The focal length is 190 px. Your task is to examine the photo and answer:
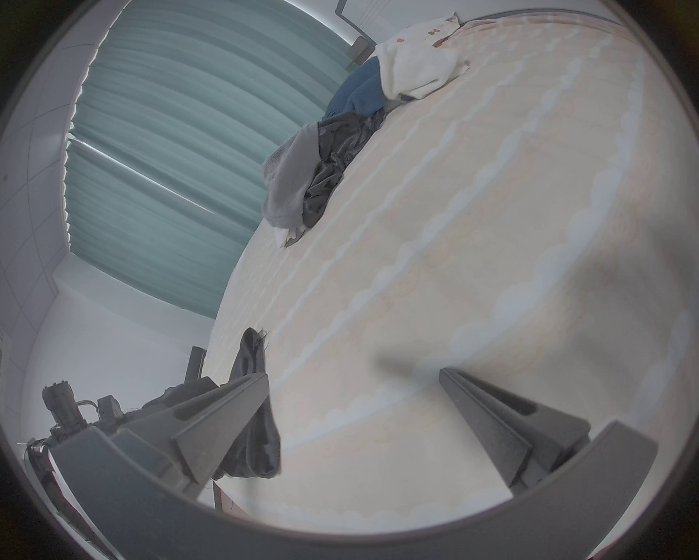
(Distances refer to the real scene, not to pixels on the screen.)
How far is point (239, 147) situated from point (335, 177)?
140.2 cm

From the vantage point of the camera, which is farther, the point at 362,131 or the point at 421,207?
the point at 362,131

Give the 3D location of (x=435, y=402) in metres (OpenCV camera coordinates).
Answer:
(0.046, 0.064, 0.084)

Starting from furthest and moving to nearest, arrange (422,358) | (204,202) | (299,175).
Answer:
(204,202) > (299,175) > (422,358)

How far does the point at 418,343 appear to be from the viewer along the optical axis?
0.351 ft

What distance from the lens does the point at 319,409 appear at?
0.143m

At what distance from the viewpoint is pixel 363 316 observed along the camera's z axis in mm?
150

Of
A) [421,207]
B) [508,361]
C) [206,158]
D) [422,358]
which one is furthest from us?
[206,158]

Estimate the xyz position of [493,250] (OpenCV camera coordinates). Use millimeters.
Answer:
(82, -17, 91)

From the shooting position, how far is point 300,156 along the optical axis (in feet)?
0.961

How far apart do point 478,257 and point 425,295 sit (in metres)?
0.041

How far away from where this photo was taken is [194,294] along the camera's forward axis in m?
1.966

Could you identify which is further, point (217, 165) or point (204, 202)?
point (204, 202)

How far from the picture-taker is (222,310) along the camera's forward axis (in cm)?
101.1

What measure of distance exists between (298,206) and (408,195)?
0.657 ft

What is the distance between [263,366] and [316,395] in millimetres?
152

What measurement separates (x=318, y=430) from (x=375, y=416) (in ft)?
0.212

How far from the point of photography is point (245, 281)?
2.223 ft

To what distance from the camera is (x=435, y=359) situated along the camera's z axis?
0.311 ft

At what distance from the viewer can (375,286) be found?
0.153 meters

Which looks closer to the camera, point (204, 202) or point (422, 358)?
point (422, 358)

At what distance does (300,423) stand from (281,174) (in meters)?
0.353

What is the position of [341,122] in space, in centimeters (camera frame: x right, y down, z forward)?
(-1.4, -29.7, 29.1)
